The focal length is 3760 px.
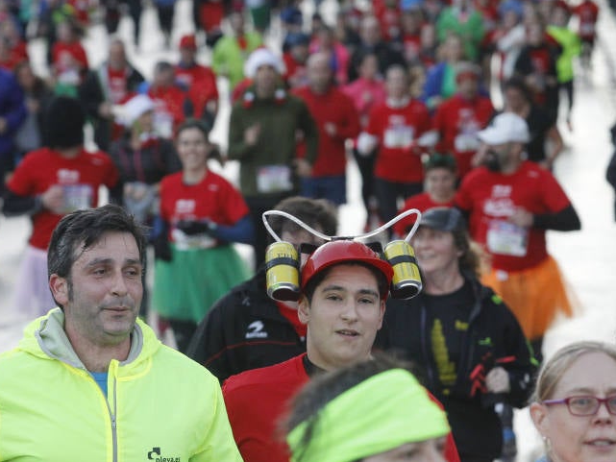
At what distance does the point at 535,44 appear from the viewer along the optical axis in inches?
1765

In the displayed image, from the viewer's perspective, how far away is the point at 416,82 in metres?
42.1

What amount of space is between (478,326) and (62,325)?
18.1ft

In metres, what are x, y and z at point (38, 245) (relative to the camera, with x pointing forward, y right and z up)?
(22.77, -1.63, -0.09)

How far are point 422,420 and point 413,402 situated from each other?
0.06m

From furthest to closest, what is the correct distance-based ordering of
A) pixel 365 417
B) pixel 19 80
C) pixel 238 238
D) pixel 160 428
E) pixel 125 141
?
1. pixel 19 80
2. pixel 125 141
3. pixel 238 238
4. pixel 160 428
5. pixel 365 417

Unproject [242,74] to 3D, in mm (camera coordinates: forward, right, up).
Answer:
(47803, -830, 1990)

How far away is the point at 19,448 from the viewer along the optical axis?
9012mm

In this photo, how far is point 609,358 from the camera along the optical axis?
8473mm

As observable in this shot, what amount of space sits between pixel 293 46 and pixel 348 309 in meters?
35.8

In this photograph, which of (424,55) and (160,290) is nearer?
(160,290)

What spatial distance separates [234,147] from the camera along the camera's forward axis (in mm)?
28789

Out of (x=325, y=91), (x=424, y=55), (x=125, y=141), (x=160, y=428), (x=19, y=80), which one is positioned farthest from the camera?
(x=424, y=55)

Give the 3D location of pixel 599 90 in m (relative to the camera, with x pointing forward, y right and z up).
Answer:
(63.58, 4.92, 2.37)

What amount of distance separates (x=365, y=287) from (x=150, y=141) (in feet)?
52.5

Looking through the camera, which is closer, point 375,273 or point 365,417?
point 365,417

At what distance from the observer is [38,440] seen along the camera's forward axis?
900 centimetres

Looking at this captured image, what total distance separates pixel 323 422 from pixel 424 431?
0.21 meters

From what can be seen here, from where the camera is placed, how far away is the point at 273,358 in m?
13.1

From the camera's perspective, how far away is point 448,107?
3110cm

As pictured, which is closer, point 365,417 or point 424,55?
point 365,417

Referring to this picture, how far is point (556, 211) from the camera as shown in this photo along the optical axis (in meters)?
20.5

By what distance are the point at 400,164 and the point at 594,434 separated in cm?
2231
